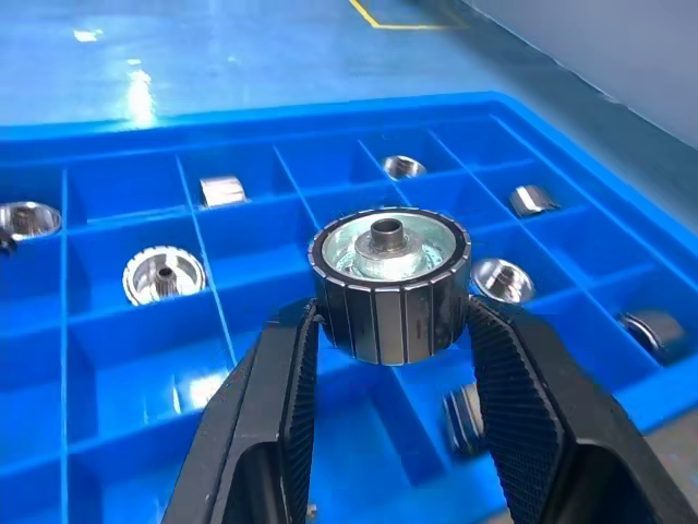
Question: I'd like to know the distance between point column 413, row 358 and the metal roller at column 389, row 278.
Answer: 1.9 centimeters

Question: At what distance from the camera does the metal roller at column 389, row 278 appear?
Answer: 8.6 centimeters

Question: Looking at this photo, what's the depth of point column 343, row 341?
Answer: 9.4 centimeters

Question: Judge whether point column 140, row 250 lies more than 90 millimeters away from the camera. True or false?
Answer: true

